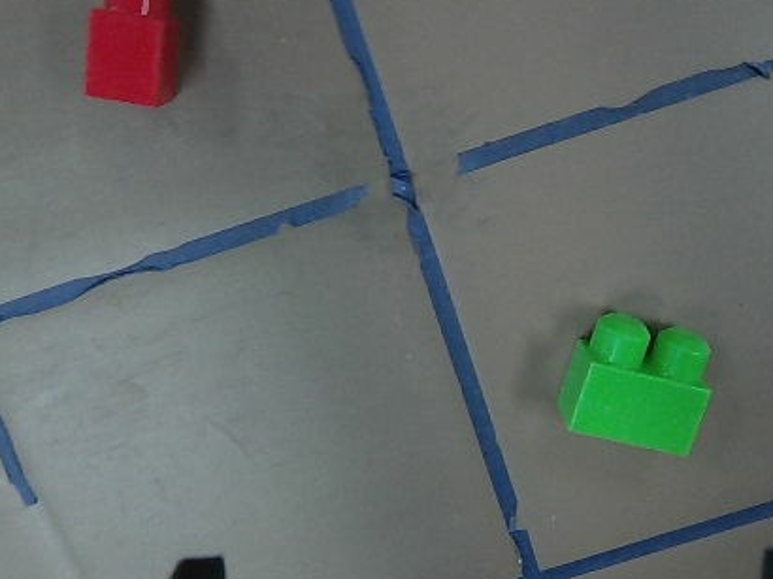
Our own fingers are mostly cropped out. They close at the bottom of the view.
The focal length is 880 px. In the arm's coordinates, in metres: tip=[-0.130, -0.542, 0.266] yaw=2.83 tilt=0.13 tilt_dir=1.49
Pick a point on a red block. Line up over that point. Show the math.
Red block: pixel (132, 31)
Spot straight below the gripper: (431, 241)
Gap right in the picture ~ -0.124 m
Gap up in the picture ~ 0.103 m
Picture right, in the arm's axes = (cos(yaw), sin(yaw)) = (cos(2.83), sin(2.83)) = (-0.952, 0.307)
Picture up, in the arm's axes = (-sin(yaw), cos(yaw)) = (-0.307, -0.952)
Move = gap right * picture right + gap up * picture up = -0.124 * (-0.952, 0.307) + 0.103 * (-0.307, -0.952) = (0.086, -0.136) m
Goal = tip + move = (-0.130, -0.542) + (0.086, -0.136) = (-0.044, -0.678) m
Length of the move = sqrt(0.086**2 + (-0.136)**2) = 0.161 m
Lined up before the move (within 0.02 m)? 0.161 >= 0.02, so no
